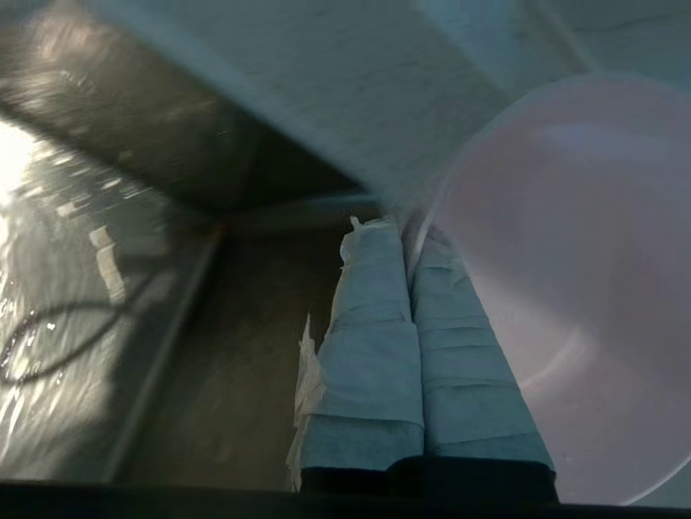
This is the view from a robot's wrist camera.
Measured from the camera, the surface at x=187, y=264 is forty-two centimetres away.
From the surface at x=187, y=264 to the surface at x=55, y=253 it is ten centimetres.
Measured from the camera, the surface at x=157, y=279 is forty-one centimetres away.
